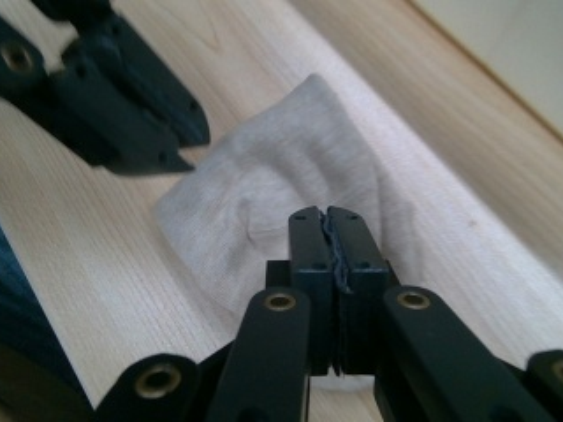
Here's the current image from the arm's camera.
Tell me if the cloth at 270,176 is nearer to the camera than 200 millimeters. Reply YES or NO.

YES

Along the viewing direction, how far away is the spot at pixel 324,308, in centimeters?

6.4 centimeters.

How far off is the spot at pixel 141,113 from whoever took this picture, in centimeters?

9.8 centimeters, roughly.

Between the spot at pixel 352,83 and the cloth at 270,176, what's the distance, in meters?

0.068 meters

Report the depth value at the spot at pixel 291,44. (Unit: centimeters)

The camera is 18.3 centimeters from the spot at pixel 291,44.

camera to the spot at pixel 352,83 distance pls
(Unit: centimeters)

17.4 centimeters from the camera.

